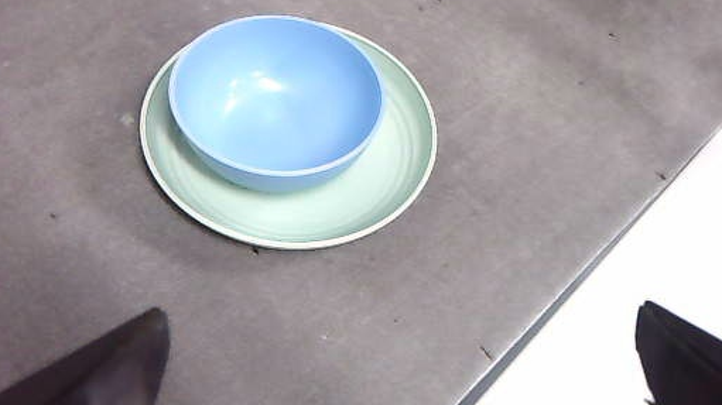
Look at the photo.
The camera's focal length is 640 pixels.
Width-wise, the blue bowl comes in at 13.8 centimetres.
The distance from the camera to the green plate comes out to 43.7 centimetres.
